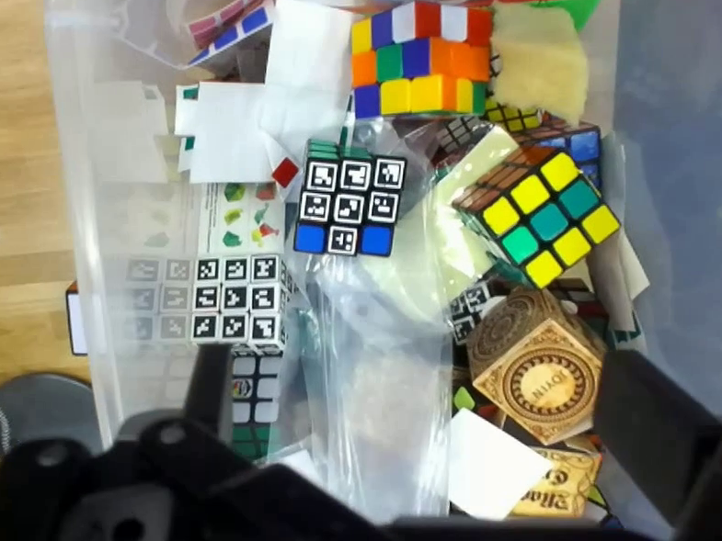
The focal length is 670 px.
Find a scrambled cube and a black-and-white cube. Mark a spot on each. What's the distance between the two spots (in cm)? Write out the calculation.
Scrambled cube: at (532, 206), depth ≈ 35.2 cm
Black-and-white cube: at (385, 201), depth ≈ 37.3 cm
Offset in the image plane ≈ 7.4 cm
Depth offset = 37.3 - 35.2 = 2.1 cm
Straight-line distance = sqrt(offset in the image plane^2 + depth offset^2) = sqrt(7.4^2 + 2.1^2) = 7.7 cm
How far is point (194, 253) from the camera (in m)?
0.426
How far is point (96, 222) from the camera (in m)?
0.265
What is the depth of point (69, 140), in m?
0.257
